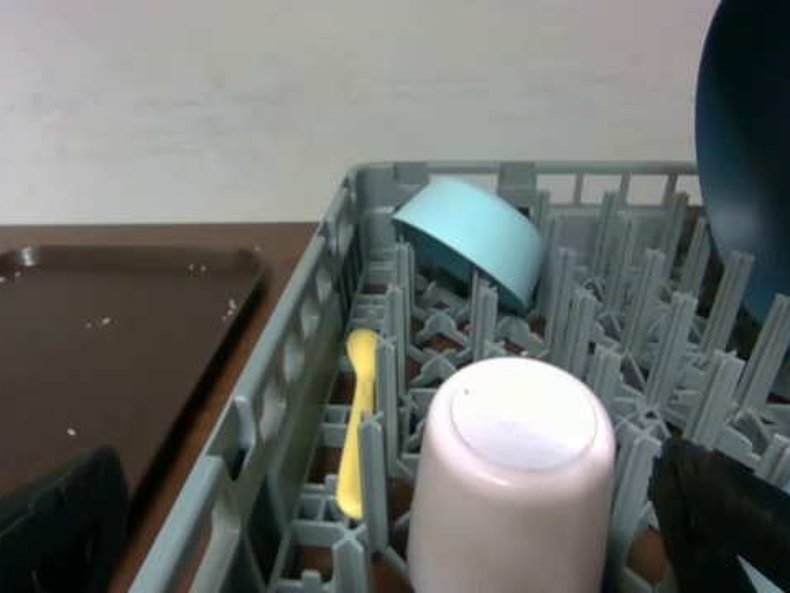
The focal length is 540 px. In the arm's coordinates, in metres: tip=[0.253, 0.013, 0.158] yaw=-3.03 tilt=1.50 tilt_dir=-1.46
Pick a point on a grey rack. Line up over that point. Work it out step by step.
Grey rack: pixel (634, 323)
Going straight down, the gripper lands: below the image
Error right in the image ≈ 0.169 m
Error up in the image ≈ 0.249 m
Image right, in the arm's axes = (cos(yaw), sin(yaw)) = (cos(-3.03), sin(-3.03)) = (-0.994, -0.111)
Image up, in the arm's axes = (-sin(yaw), cos(yaw)) = (0.111, -0.994)
Move = error right * image right + error up * image up = 0.169 * (-0.994, -0.111) + 0.249 * (0.111, -0.994) = (-0.140, -0.266) m
Goal = tip + move = (0.253, 0.013) + (-0.140, -0.266) = (0.113, -0.253) m
Distance to move = sqrt((-0.140)^2 + (-0.266)^2) = 0.301 m
Lined up before the move (within 0.02 m)? 0.301 >= 0.02, so no
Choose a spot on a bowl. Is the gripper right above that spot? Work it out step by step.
Bowl: pixel (466, 229)
Going straight down, the gripper lands: below the image
Error right in the image ≈ 0.053 m
Error up in the image ≈ 0.255 m
Image right, in the arm's axes = (cos(yaw), sin(yaw)) = (cos(-3.03), sin(-3.03)) = (-0.994, -0.111)
Image up, in the arm's axes = (-sin(yaw), cos(yaw)) = (0.111, -0.994)
Move = error right * image right + error up * image up = 0.053 * (-0.994, -0.111) + 0.255 * (0.111, -0.994) = (-0.024, -0.259) m
Goal = tip + move = (0.253, 0.013) + (-0.024, -0.259) = (0.229, -0.246) m
Distance to move = sqrt((-0.024)^2 + (-0.259)^2) = 0.260 m
Lined up (within 0.02 m)? 0.260 >= 0.02, so no
